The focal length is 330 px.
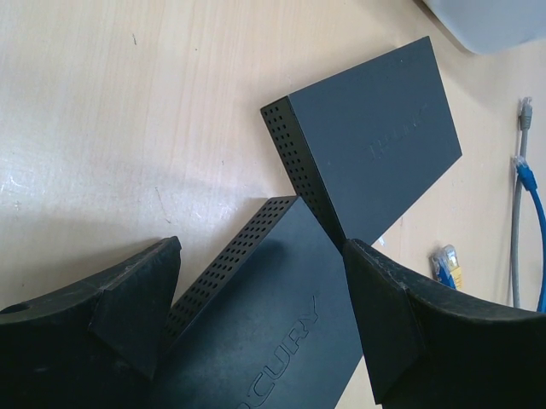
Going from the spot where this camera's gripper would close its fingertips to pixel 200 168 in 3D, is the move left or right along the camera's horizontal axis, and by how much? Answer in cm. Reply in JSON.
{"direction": "left", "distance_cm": 3.0}

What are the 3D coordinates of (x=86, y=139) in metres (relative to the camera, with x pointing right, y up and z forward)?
(-0.075, 0.028, 0.132)

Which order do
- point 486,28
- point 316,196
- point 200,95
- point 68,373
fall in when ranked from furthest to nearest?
point 486,28 > point 316,196 > point 200,95 > point 68,373

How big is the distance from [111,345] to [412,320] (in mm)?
76

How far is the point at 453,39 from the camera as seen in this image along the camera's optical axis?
322 mm

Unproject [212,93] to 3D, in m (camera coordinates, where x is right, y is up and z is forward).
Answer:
(-0.032, 0.058, 0.166)

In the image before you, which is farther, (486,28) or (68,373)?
(486,28)

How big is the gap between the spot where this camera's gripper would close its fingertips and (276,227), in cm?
1.3

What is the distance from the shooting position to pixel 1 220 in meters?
0.12

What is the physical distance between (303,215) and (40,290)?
0.373 ft

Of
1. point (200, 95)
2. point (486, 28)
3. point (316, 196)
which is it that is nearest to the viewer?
point (200, 95)

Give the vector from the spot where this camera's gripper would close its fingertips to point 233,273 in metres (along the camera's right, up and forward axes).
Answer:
(-0.012, -0.012, -0.006)

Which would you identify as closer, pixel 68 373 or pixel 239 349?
pixel 68 373

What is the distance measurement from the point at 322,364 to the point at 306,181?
96 mm

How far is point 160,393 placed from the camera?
0.12 metres

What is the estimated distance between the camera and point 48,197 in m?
0.12

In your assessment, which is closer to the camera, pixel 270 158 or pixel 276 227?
pixel 276 227

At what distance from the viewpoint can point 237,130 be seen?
174 mm

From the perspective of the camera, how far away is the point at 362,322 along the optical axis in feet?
0.40

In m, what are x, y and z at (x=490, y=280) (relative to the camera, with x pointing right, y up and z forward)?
(0.228, -0.076, 0.350)

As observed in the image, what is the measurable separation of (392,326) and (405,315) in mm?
11

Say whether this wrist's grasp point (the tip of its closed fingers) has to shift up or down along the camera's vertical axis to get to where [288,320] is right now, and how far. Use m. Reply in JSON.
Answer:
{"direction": "down", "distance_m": 0.037}

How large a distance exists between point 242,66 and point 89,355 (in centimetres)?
15.2

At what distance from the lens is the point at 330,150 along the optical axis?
179 mm

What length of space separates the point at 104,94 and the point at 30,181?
0.04 meters

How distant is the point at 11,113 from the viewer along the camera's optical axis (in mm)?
118

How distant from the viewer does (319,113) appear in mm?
175
